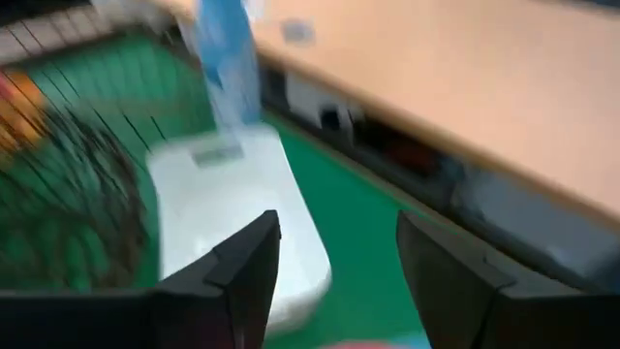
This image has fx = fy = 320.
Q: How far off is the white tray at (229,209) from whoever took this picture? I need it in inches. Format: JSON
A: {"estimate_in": 11.4}
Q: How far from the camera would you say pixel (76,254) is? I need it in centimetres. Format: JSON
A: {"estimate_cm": 31.3}
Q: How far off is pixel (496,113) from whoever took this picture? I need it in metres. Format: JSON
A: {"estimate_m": 0.460}
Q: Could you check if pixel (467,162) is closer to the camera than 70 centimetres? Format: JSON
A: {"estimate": true}
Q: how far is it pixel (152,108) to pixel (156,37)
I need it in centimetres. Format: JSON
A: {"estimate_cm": 22.2}
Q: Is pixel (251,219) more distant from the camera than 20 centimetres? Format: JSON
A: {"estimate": true}
